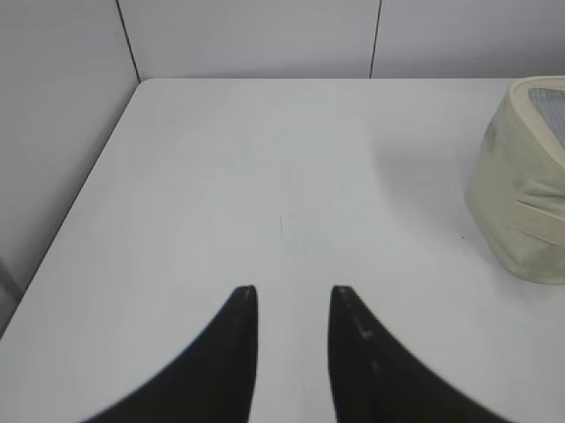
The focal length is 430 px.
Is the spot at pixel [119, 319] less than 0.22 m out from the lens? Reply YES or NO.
NO.
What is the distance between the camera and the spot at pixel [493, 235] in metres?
0.451 m.
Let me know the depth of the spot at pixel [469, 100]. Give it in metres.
0.659 m.
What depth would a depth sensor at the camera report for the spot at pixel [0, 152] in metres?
0.428 m.
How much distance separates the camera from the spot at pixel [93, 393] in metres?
0.356 m.
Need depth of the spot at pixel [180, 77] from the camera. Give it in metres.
0.742 m.
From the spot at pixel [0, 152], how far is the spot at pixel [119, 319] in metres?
0.201 m.
